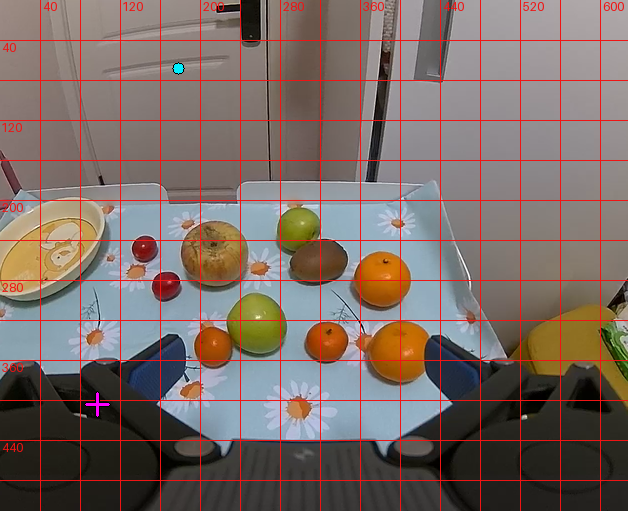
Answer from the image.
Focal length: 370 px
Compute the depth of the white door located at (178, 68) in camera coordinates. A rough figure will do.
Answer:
1169 mm
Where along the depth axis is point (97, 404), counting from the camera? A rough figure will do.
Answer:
74 mm
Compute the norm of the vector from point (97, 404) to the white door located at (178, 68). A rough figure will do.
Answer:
1379 mm
